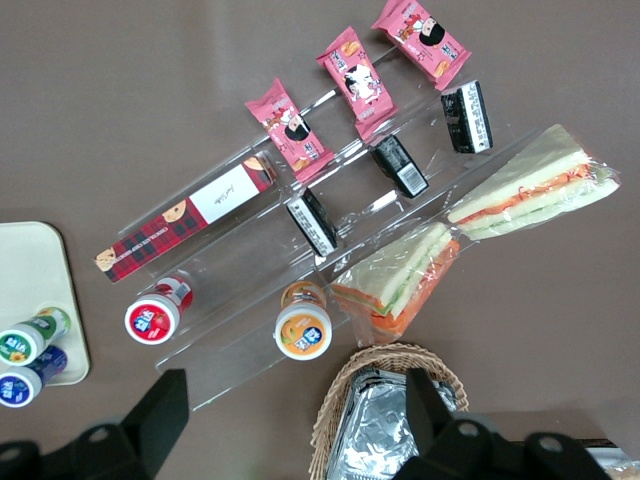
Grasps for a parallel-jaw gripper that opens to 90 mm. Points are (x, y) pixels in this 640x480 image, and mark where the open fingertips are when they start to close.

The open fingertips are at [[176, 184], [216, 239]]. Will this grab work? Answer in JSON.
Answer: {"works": true}

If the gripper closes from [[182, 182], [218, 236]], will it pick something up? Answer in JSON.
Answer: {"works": true}

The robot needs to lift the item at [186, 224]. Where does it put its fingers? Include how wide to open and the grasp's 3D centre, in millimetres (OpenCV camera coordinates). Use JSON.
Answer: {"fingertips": [[175, 197], [203, 237]], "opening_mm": 61, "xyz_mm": [-170, -29, 486]}

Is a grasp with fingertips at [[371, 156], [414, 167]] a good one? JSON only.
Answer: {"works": false, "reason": "too_narrow"}

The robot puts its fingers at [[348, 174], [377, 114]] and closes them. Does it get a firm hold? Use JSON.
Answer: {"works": false, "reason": "slips"}

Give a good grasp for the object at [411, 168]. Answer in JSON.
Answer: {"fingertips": [[378, 180], [414, 152]]}

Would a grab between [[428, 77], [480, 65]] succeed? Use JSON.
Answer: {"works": false, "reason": "slips"}

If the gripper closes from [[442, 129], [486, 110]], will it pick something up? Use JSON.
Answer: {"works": true}

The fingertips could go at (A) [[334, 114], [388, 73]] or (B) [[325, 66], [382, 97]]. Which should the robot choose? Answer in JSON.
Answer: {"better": "A", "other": "too_narrow"}

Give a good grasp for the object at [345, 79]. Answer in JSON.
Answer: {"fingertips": [[336, 104], [381, 75]]}

